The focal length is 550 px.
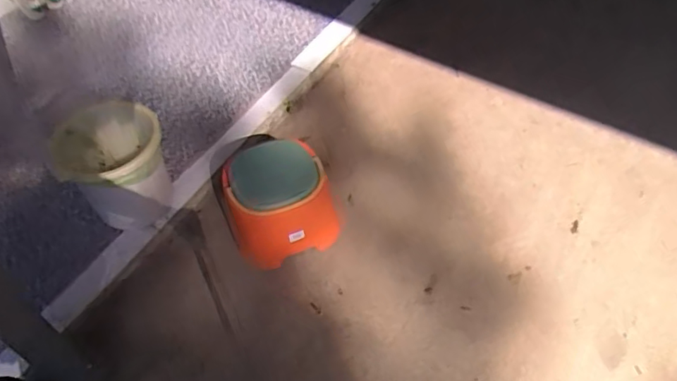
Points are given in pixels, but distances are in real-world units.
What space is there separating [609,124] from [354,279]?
1.03m

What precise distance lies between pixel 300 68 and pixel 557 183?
0.94 metres

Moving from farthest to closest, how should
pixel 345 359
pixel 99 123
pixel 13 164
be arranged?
pixel 13 164 > pixel 99 123 > pixel 345 359

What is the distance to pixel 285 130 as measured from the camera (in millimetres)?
1857

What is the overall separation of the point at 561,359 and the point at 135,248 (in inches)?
43.81

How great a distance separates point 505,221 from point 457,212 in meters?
0.14

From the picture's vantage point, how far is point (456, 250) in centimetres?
152.4

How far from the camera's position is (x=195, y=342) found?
1539mm

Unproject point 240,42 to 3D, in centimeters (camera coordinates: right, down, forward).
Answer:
(-36.6, -55.4, 207.6)

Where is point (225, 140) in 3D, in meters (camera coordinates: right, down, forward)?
(-0.363, -0.159, 1.777)

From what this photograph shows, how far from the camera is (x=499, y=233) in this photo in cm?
155.4

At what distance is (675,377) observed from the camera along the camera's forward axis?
1.28 m

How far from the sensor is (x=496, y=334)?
1.36m

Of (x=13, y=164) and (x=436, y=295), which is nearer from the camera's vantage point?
(x=436, y=295)

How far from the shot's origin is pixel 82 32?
6.999 ft

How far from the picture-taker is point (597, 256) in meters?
1.49

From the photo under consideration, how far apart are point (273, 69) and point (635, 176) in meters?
1.21

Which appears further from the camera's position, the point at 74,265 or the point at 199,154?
the point at 199,154

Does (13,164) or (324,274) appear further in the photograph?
(13,164)

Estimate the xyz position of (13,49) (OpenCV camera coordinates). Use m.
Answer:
(-1.291, -0.561, 2.197)

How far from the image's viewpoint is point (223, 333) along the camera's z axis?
4.997 ft

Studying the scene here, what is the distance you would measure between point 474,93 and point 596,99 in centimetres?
39.5

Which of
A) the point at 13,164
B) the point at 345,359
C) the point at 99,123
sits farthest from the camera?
the point at 13,164
